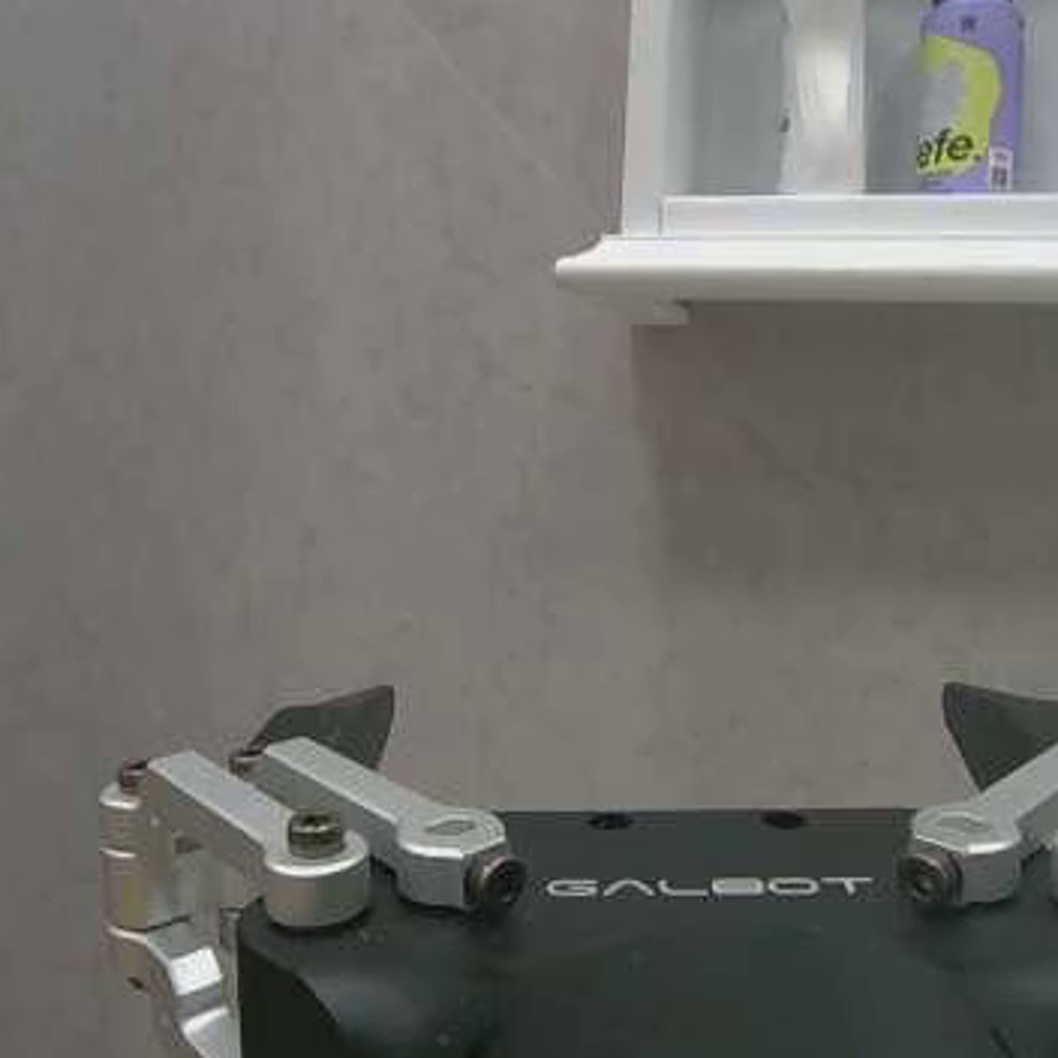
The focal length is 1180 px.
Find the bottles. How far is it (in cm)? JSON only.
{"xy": [828, 37], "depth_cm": 50.4}
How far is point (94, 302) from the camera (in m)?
0.68
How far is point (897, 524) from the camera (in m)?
0.56
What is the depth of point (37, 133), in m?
0.69
